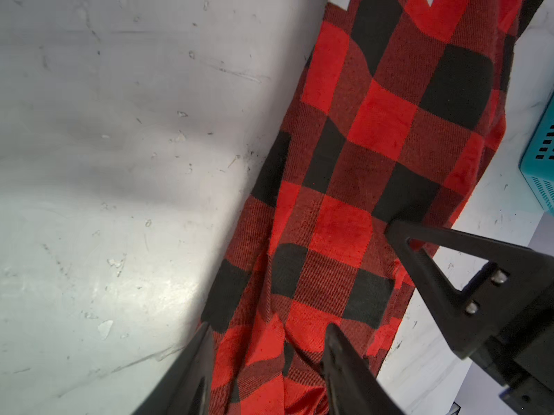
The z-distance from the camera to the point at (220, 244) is 14.8 cm.
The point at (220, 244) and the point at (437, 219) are 16.3 cm apart.
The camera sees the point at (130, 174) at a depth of 11.3 cm.
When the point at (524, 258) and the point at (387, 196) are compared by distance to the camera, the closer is the point at (524, 258).
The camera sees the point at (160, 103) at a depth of 11.1 cm.
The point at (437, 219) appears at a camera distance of 18.1 cm.
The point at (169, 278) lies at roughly 13.8 cm from the camera.
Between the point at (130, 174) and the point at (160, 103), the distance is 3.6 cm.
